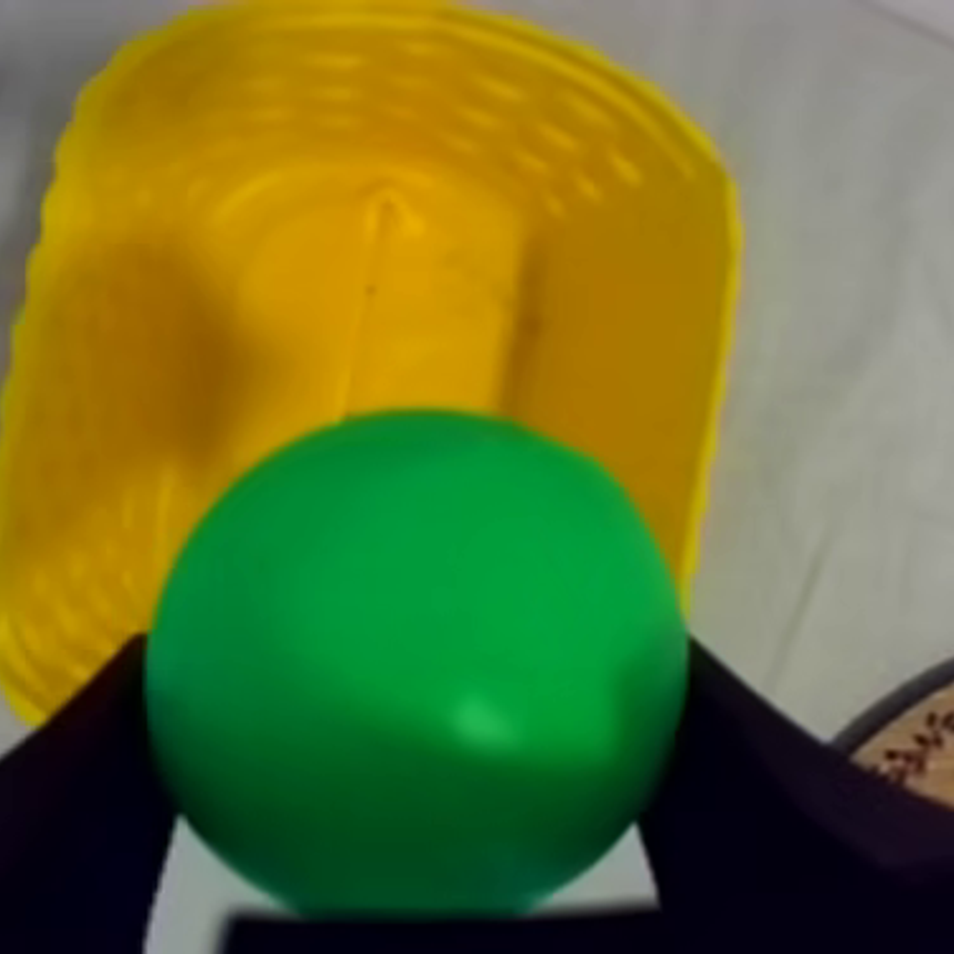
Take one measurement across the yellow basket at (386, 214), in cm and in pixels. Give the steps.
Real size ~ 19.4 cm
Edges: (17, 332), (714, 427)
Size in the image = sqrt((714 - 17)**2 + (427 - 332)**2) = 703 px
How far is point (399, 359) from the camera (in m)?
0.359
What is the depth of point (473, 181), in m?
0.348
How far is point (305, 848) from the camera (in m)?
0.106
